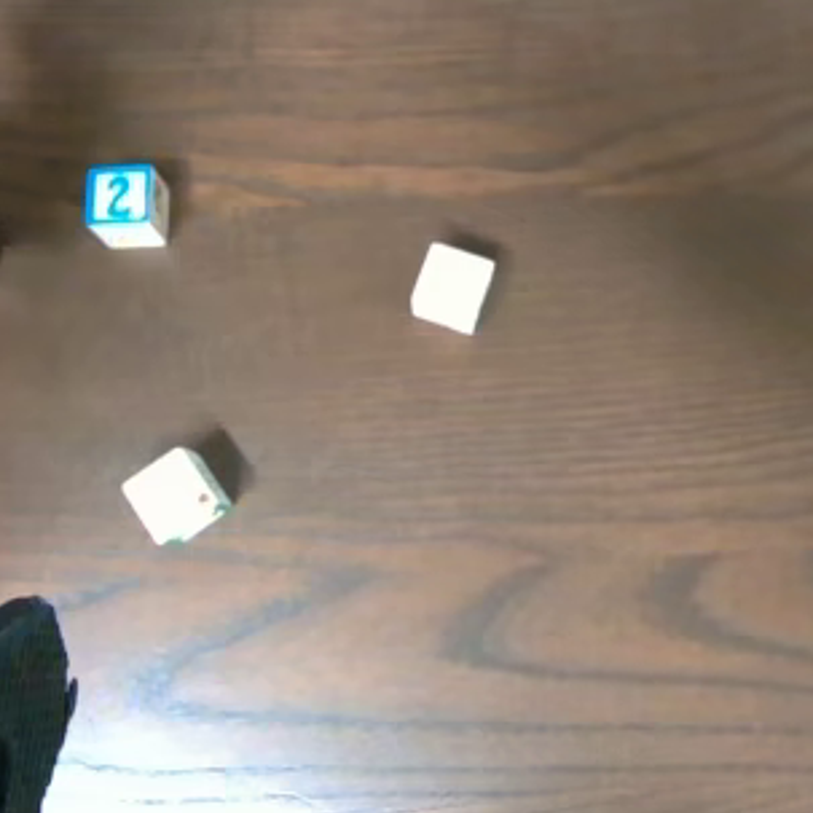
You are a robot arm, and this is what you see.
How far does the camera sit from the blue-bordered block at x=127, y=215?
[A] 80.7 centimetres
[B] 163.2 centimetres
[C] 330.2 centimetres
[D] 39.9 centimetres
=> D
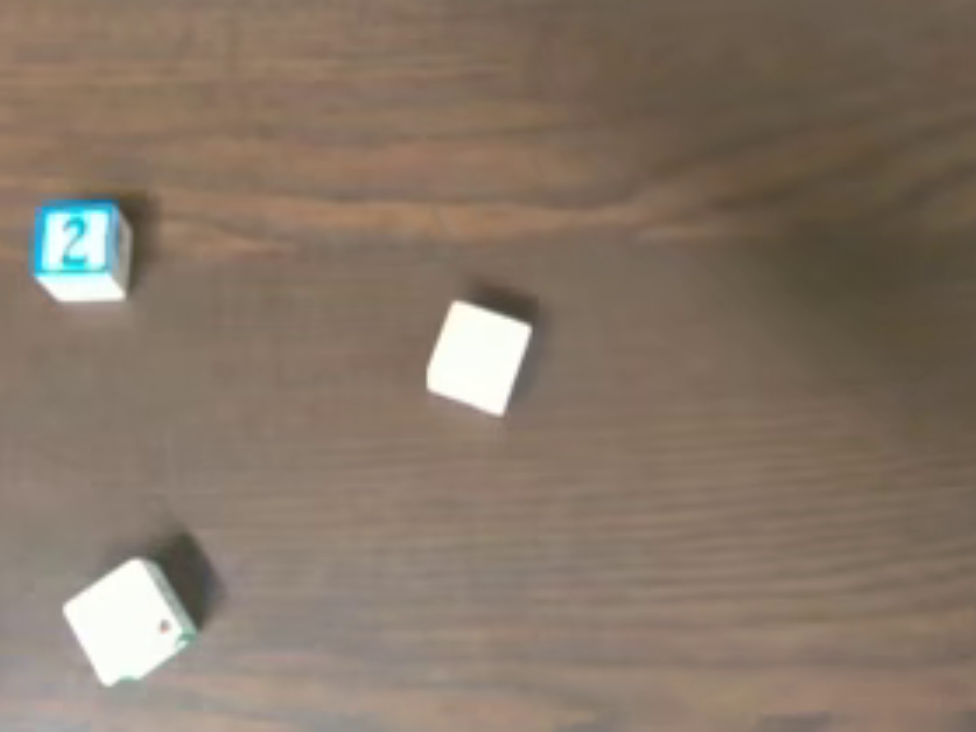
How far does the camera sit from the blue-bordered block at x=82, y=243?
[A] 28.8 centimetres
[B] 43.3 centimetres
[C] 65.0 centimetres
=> B
